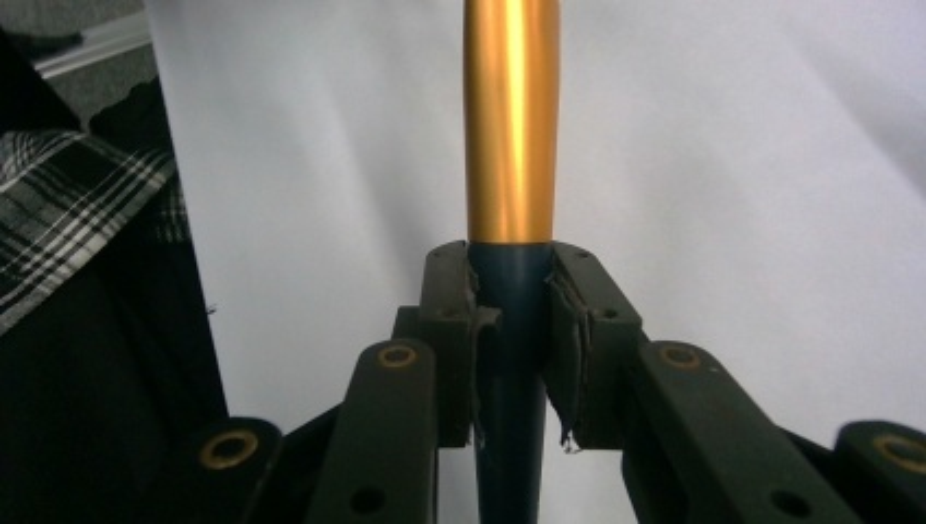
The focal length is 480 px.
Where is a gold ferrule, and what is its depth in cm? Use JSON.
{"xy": [512, 27], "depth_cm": 7.9}
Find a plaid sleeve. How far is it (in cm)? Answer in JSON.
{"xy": [79, 184], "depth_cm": 20.5}
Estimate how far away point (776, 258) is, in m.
0.172
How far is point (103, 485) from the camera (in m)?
0.162
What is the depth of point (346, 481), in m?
0.049
